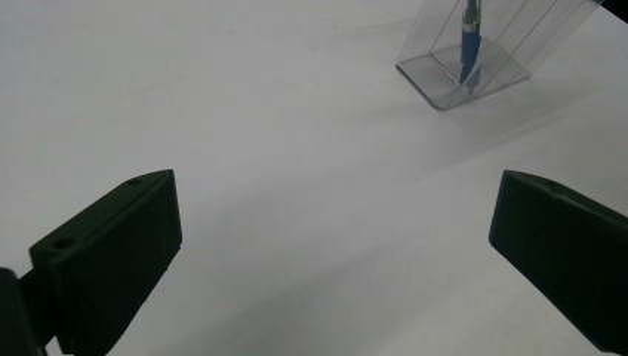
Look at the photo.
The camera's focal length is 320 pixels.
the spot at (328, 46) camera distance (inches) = 10
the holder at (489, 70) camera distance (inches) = 9
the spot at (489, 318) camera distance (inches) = 6
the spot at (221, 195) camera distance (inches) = 7
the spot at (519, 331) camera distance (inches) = 6
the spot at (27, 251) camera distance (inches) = 5
